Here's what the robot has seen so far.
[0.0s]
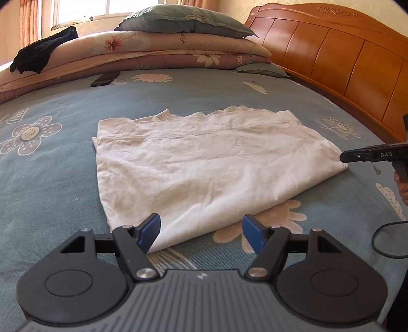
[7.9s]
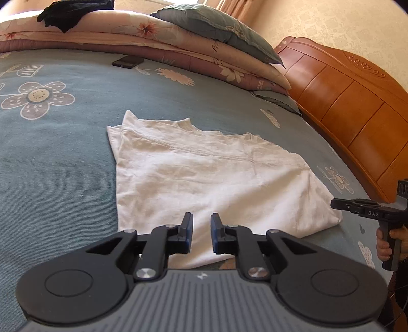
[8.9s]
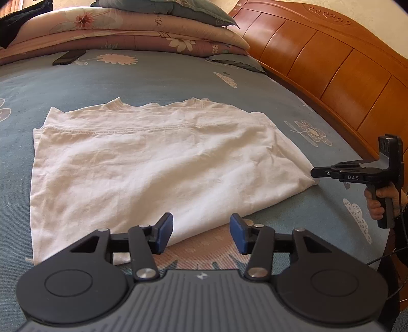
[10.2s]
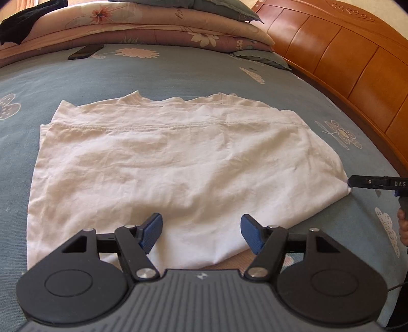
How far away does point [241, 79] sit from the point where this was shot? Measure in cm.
59.4 cm

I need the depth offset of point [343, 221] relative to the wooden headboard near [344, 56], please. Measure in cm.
-41.1 cm

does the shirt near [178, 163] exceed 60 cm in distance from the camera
No

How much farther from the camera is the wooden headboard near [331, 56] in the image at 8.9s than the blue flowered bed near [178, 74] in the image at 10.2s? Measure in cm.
23.8 cm

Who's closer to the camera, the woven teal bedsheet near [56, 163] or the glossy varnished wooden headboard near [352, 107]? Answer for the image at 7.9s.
The woven teal bedsheet

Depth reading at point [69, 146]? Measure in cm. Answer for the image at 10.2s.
18.6 cm

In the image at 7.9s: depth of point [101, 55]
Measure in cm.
55.7 cm

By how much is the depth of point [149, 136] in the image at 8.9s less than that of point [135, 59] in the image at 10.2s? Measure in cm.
20.5 cm

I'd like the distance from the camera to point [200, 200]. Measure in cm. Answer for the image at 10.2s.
19.7 cm

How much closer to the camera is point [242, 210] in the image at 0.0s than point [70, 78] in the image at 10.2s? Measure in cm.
9.6 cm

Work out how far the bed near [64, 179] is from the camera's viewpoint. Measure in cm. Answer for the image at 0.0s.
22.0 cm

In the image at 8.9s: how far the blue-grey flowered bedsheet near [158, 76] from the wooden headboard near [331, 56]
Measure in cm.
92.3 cm

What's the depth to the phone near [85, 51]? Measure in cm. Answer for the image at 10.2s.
46.0 cm

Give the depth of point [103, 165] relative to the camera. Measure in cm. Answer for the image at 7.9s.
21.9 cm

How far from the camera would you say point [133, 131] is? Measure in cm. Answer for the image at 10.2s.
24.5 cm

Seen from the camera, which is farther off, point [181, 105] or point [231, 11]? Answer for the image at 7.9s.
Point [231, 11]

